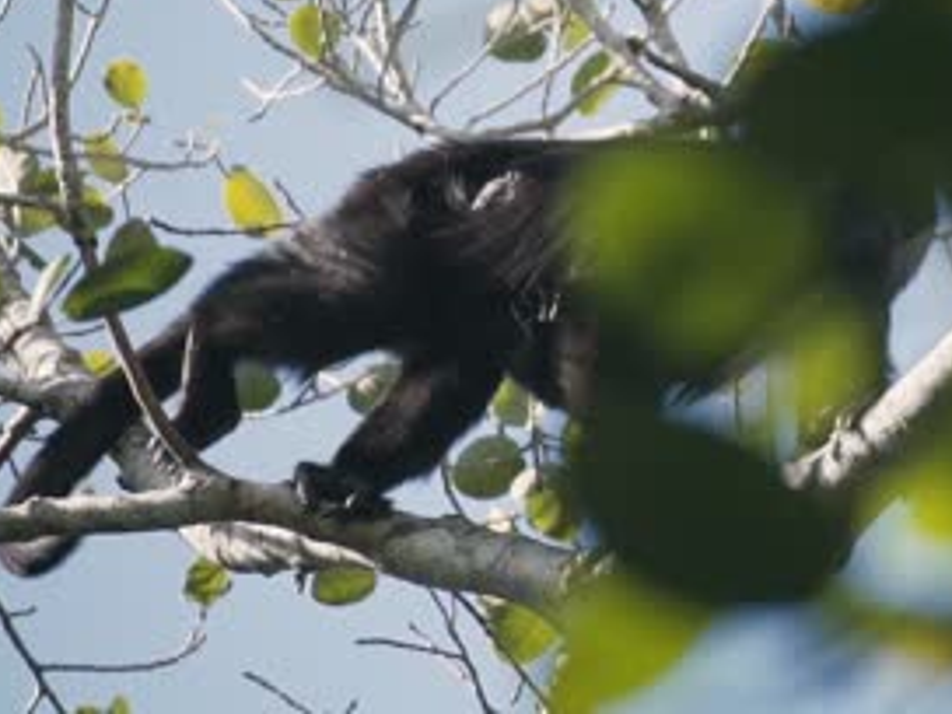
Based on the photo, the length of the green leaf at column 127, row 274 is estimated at 0.3 ft.
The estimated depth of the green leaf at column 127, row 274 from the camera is 8.5 ft.
